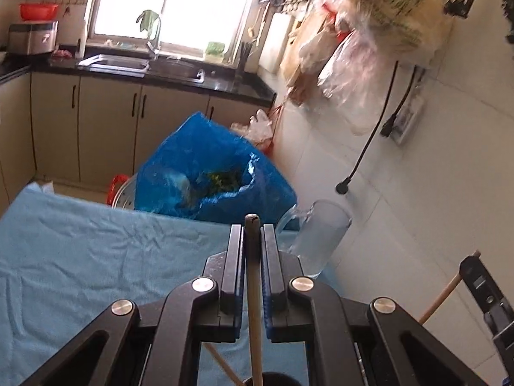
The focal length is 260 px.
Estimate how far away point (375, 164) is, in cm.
60.7
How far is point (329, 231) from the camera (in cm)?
43.0
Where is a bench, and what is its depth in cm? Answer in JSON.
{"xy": [62, 271], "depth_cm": 32.1}
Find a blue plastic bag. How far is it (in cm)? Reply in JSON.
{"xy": [208, 178], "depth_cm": 81.6}
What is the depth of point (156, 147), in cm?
141.5
